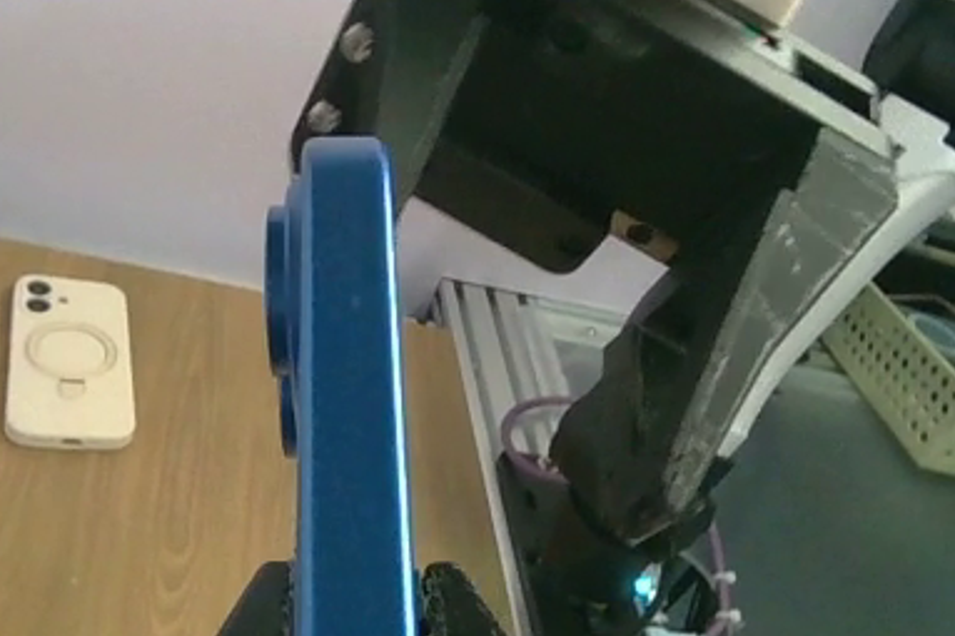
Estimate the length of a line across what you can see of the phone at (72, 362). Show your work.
True size ~ 7.5 cm
Edge pixels: (7, 360), (129, 365)
Apparent size = sqrt((129 - 7)**2 + (365 - 360)**2) = 122 px
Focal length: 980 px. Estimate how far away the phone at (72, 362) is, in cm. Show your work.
Distance = focal length * true size / apparent size = 980 * 7.5 / 122 = 60.2 cm
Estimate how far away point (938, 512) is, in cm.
77.7
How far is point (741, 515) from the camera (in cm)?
70.4
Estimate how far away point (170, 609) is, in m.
0.506
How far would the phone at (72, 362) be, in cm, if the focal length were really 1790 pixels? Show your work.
Distance = focal length * true size / apparent size = 1790 * 7.5 / 122 = 110.0 cm
